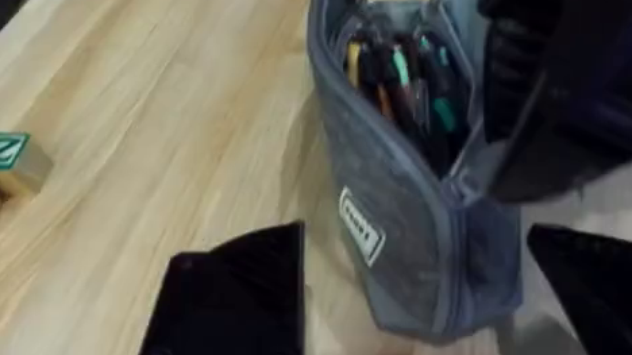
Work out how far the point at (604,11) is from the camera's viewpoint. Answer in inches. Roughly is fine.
4 inches

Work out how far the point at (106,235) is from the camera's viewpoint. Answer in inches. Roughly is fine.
12 inches

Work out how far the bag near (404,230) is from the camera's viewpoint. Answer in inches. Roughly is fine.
9 inches

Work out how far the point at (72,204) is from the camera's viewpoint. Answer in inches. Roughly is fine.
13 inches

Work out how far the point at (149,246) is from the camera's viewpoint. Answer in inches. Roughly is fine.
12 inches

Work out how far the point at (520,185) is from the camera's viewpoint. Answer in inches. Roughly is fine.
6 inches

